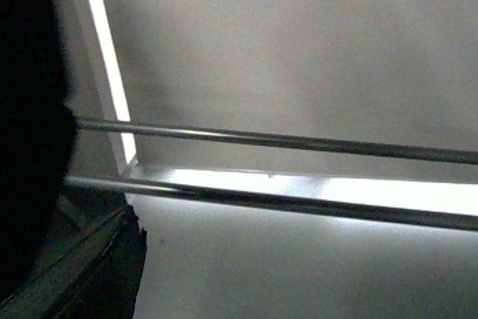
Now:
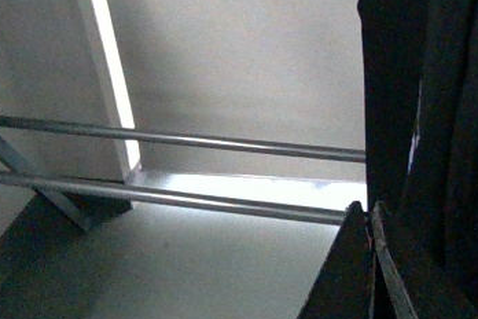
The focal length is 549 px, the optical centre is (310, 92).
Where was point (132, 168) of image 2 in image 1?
[128, 163]
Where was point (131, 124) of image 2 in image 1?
[127, 118]
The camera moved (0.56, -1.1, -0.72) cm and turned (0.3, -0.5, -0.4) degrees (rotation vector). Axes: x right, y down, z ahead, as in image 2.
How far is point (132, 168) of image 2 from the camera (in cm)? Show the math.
In image 1: (128, 163)
Lens distortion: small
Corrected for the turn = (128, 163) rotated by (-0.3, 0.5, 0.4) degrees = (133, 164)
Disparity in y = 164 - 168 = -4 px, too small to triangulate
Depth ~ 181.1 cm
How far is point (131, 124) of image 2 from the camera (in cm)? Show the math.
In image 1: (127, 118)
Lens distortion: small
Corrected for the turn = (127, 118) rotated by (-0.3, 0.5, 0.4) degrees = (132, 120)
Disparity in y = 120 - 124 = -4 px, too small to triangulate
Depth ~ 173.4 cm
